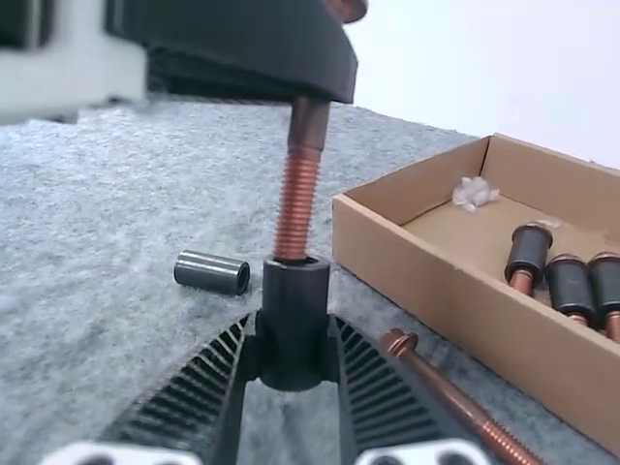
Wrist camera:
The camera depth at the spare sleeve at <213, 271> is 0.206 metres.
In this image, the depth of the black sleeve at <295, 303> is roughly 0.114 metres.
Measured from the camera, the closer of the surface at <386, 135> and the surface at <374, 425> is the surface at <374, 425>.
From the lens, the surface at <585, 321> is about 0.185 metres away.
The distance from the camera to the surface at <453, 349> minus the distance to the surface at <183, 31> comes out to 0.128 metres.
